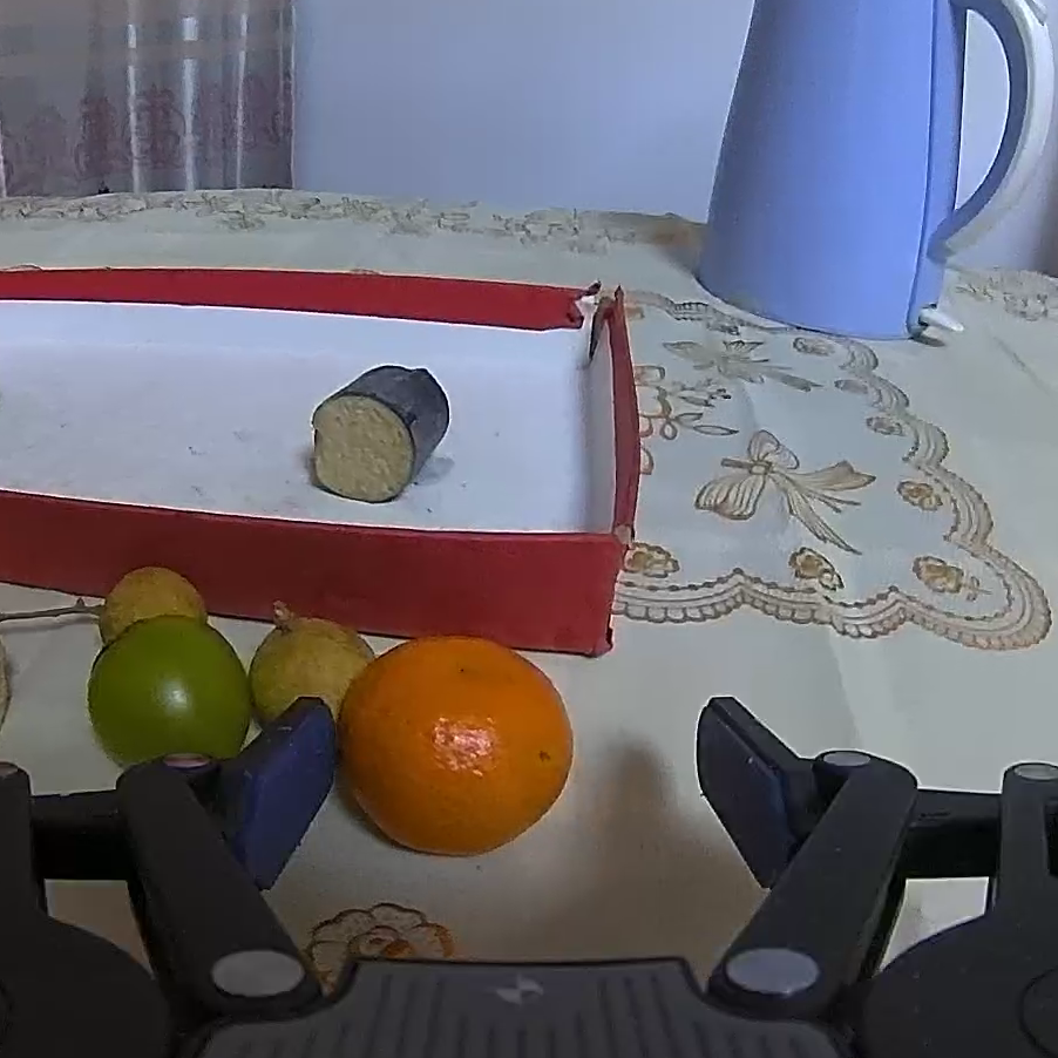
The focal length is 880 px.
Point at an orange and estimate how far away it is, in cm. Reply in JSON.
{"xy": [458, 743], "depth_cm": 14.7}
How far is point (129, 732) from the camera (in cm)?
15.7
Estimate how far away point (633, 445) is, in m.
0.246
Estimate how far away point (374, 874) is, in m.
0.152
